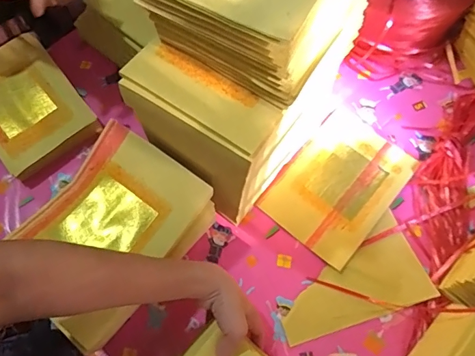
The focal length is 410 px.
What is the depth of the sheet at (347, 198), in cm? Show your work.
Endpoints: (376, 133), (296, 239)
True size ≈ 21.7 cm
Size in pixels = sqrt((376 - 296)^2 + (239 - 133)^2) = 133 px
Depth = focal length * true size / size in pixels = 410 * 21.7 / 133 = 66.9 cm
